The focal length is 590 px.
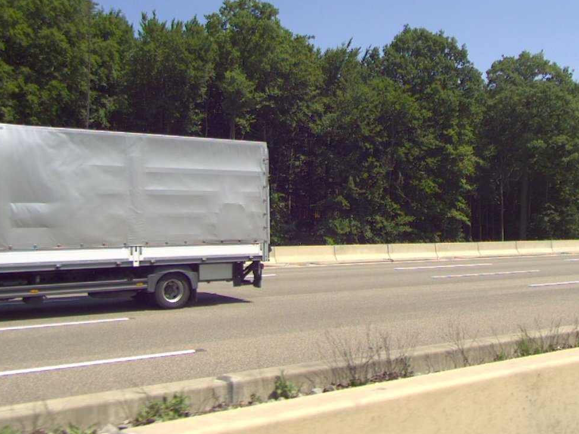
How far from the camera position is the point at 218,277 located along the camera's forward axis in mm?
12988

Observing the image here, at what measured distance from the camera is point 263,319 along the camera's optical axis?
10.3 meters

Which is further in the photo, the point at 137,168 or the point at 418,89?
the point at 418,89

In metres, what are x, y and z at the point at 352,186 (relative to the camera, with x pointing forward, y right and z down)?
(59.46, 6.28, -3.00)

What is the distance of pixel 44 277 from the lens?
11003 millimetres

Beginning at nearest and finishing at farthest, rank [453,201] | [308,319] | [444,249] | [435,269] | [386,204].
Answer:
[308,319] → [435,269] → [444,249] → [386,204] → [453,201]

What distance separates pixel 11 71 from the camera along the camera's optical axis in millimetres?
48818

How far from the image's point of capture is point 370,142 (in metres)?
67.4

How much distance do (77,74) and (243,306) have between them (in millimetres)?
43270

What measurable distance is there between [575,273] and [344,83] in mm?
45661

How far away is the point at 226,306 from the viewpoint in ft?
40.6

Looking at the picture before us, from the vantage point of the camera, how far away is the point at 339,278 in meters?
17.9

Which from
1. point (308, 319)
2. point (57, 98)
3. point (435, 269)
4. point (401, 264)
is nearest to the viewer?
point (308, 319)

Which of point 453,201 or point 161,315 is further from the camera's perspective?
point 453,201

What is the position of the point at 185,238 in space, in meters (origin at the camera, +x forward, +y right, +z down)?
(12.45, -2.23, 0.44)

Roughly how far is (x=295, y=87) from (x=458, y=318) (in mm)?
51607

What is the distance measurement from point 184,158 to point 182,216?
3.91 ft

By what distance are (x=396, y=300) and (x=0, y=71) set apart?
4144cm

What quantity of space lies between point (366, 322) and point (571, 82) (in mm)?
70802

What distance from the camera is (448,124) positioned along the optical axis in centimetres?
6401

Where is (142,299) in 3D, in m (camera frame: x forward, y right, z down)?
(12.97, -3.27, 1.77)

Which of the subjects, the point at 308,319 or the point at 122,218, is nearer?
the point at 308,319

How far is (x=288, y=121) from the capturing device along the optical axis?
6478 centimetres
